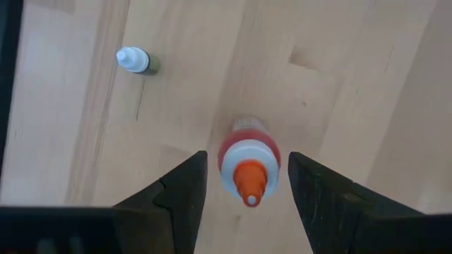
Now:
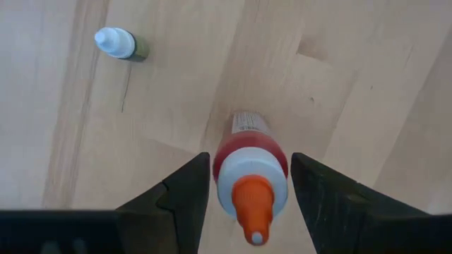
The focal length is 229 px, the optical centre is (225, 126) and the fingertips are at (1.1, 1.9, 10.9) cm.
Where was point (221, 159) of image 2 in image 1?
[223, 152]
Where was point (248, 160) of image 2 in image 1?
[244, 149]
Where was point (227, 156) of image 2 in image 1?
[229, 148]
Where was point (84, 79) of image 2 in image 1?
[104, 92]
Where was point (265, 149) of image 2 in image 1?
[259, 141]
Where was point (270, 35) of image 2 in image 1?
[265, 49]
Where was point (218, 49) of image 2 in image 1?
[219, 63]
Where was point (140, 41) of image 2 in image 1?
[152, 57]
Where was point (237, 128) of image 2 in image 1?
[237, 127]
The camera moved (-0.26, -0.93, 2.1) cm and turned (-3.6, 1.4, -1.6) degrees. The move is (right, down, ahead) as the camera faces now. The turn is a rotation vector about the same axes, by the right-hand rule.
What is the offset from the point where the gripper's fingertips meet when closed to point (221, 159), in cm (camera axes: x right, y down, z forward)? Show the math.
Match in image 1: (223, 152)
Lens distortion: small
With the camera's turn undone = (223, 152) rotated by (3.6, -1.4, 1.6) degrees = (217, 137)
Disparity in y = 137 - 159 = -22 px
Pixels from centre = 137 - 126 = 11 px
Depth = (focal length · move down - pixels from centre · move ahead) / disparity = (229 · (-0.93) - 11 · 2.1) / (-22) = (-212.97 - 23.1) / (-22) = -236.07 / (-22) = 10.7 cm
Right of the camera = (x - centre x) · depth / focal length = (221 - 225) · 10.7 / 229 = -0.2 cm
Down from the camera = (y - centre y) · depth / focal length = (159 - 126) · 10.7 / 229 = 1.5 cm
Offset = (right, down, depth) - fingertips = (-0.2, 1.5, 10.7) - (1.1, 1.9, 10.9) = (-1.3, -0.4, -0.2) cm
Between the fingers? yes
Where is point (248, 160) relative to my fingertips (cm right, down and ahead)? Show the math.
Match in image 1: (244, 149)
Lens distortion: small
With the camera's turn undone = (244, 149) rotated by (3.6, -1.4, 1.6) degrees = (238, 135)
Disparity in y = 135 - 160 = -25 px
Pixels from centre = 135 - 126 = 9 px
Depth = (focal length · move down - pixels from centre · move ahead) / disparity = (229 · (-0.93) - 9 · 2.1) / (-25) = (-212.97 - 18.9) / (-25) = -231.87 / (-25) = 9.3 cm
Right of the camera = (x - centre x) · depth / focal length = (248 - 225) · 9.3 / 229 = 0.9 cm
Down from the camera = (y - centre y) · depth / focal length = (160 - 126) · 9.3 / 229 = 1.4 cm
Offset = (right, down, depth) - fingertips = (0.9, 1.4, 9.3) - (1.1, 1.9, 10.9) = (-0.2, -0.5, -1.6) cm
Between the fingers? maybe
